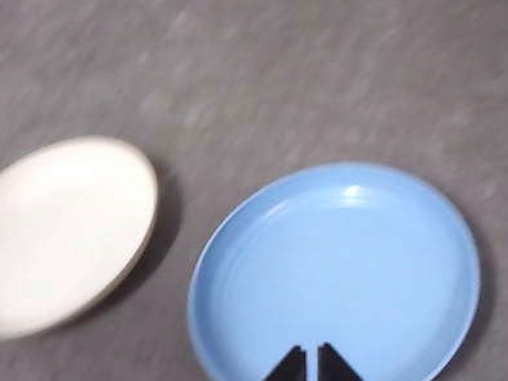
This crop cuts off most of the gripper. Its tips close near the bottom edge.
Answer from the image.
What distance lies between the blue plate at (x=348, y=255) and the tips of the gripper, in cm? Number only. 30.0
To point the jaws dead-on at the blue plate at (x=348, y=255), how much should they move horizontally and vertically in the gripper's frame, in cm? right by 2.8, then down by 10.1
